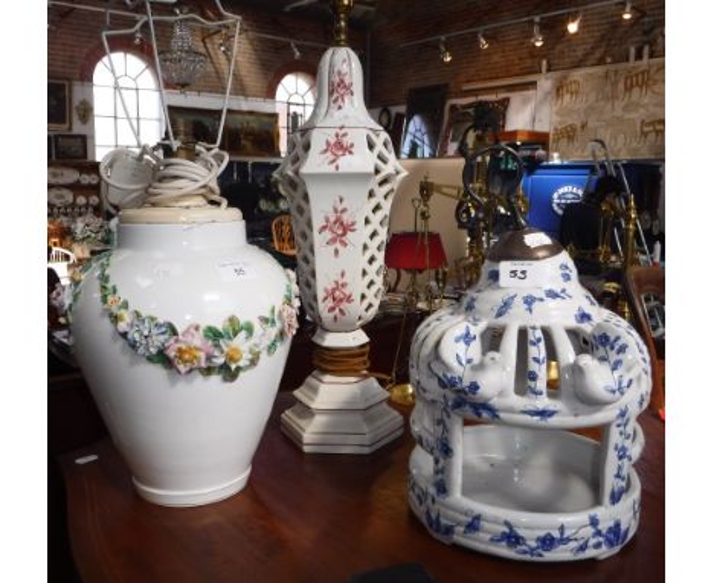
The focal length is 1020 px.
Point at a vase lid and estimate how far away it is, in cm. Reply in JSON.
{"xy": [179, 215], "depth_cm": 108.6}
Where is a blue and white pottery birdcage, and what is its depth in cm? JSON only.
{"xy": [528, 418], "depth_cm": 96.4}
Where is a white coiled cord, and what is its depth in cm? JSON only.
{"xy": [162, 179], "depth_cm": 112.9}
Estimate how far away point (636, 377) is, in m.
0.984
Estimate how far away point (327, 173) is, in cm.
119.9
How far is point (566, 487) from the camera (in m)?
1.128
